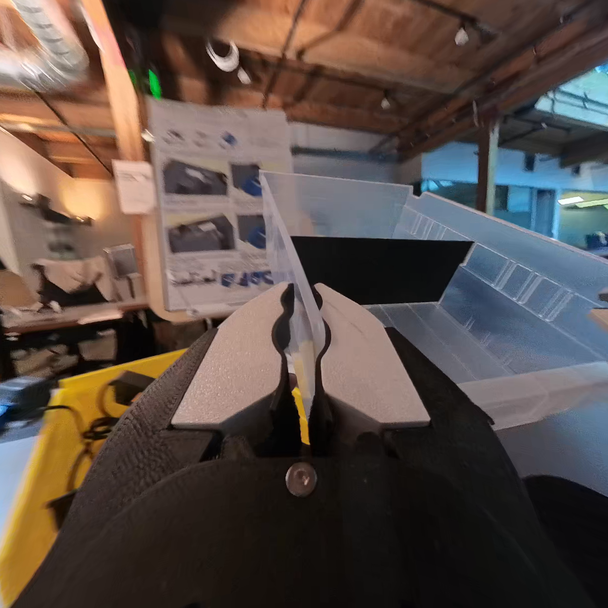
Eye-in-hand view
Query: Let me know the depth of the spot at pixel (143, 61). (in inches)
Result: 105.9 in
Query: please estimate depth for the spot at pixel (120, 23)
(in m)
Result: 1.783 m
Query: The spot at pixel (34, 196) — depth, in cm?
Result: 377.8 cm
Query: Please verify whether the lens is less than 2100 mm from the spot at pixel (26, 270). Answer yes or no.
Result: no
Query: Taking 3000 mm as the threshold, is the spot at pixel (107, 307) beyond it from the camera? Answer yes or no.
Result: no
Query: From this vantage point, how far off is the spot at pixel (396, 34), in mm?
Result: 2946 mm
